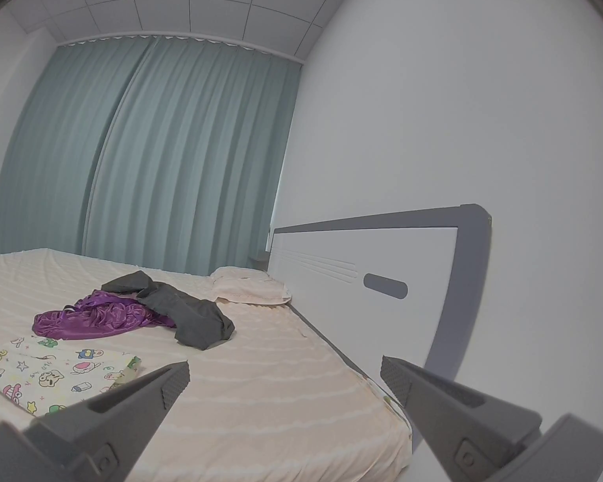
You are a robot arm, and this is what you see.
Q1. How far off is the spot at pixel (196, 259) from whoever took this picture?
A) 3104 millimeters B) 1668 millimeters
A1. B) 1668 millimeters

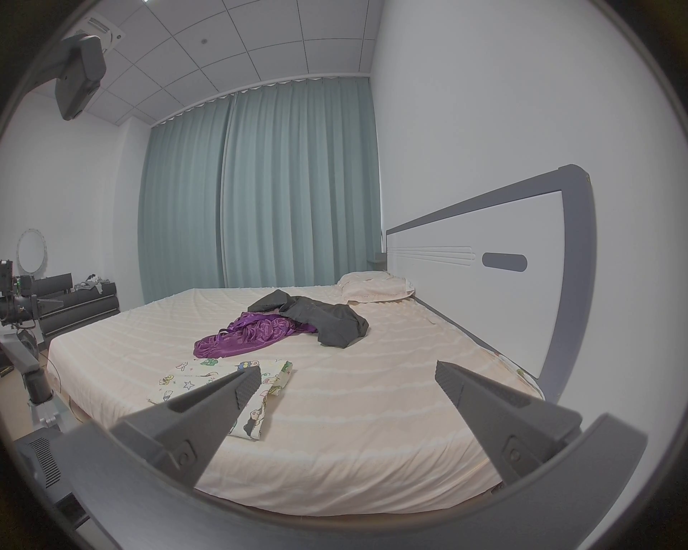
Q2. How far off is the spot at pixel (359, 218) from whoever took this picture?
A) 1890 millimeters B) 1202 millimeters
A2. A) 1890 millimeters

